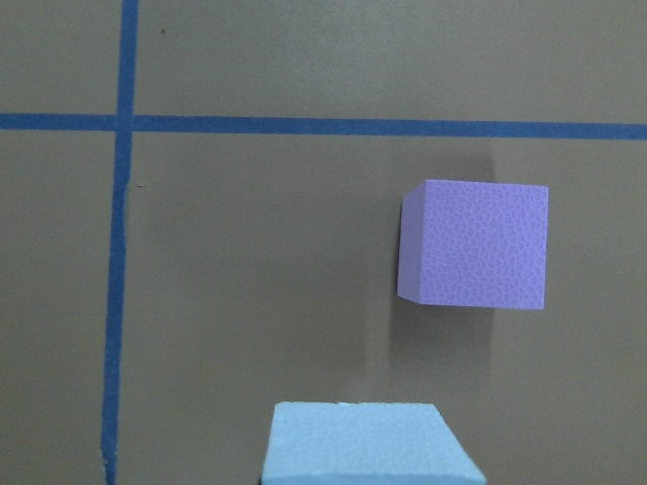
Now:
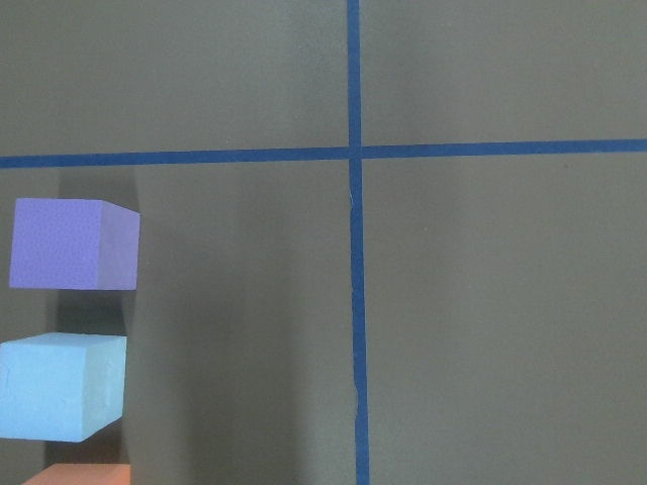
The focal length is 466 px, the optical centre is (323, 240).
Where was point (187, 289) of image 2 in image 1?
[561, 302]
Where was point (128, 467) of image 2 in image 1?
out of view
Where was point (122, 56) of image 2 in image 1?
out of view
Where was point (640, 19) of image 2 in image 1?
out of view
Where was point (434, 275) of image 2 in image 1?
out of view
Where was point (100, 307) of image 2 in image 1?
[448, 322]
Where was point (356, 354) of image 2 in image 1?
out of view
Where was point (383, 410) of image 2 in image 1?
out of view
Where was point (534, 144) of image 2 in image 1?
out of view
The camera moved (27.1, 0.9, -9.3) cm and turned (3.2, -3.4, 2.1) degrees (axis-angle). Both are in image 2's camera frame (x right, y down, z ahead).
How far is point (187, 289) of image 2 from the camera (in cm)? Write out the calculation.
In image 1: (561, 302)
Lens distortion: small
Corrected for the turn = (561, 302) rotated by (-3.2, 3.4, -2.1) degrees = (602, 322)
Shift in x = 602 - 187 = 415 px
Pixels from centre = 602 - 323 = 279 px
Depth = (focal length × move right - pixels from centre × move ahead) / shift = (466 × 27.1 - 279 × (-9.3)) / 415 = (12628.6 - (-2594.7)) / 415 = 15223.3 / 415 = 36.7 cm
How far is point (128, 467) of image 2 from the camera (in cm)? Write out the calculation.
In image 1: out of view, so can't triangulate
Estimated depth ≈ 35.6 cm
